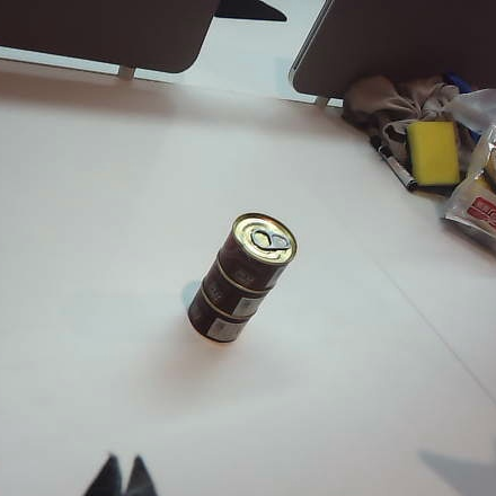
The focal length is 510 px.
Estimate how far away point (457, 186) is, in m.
0.840
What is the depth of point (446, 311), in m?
0.612
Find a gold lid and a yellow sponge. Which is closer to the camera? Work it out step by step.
Gold lid: pixel (263, 237), depth: about 39.8 cm
Yellow sponge: pixel (431, 140), depth: about 82.7 cm
Compare the depths: 39.8 < 82.7
Closer: gold lid
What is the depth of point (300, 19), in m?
1.345
